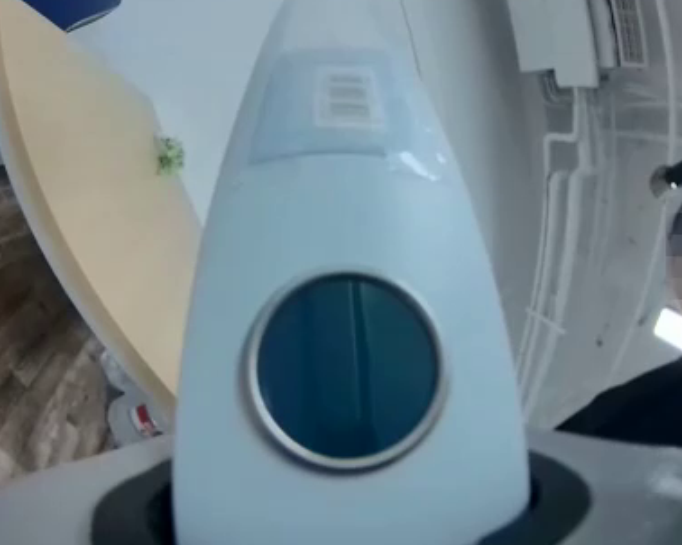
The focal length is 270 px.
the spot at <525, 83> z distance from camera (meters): 1.92
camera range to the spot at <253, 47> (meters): 1.09
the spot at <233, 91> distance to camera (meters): 1.13
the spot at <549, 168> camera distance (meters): 1.81
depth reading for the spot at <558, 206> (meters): 1.83
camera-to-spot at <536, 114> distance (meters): 2.05
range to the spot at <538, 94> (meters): 1.97
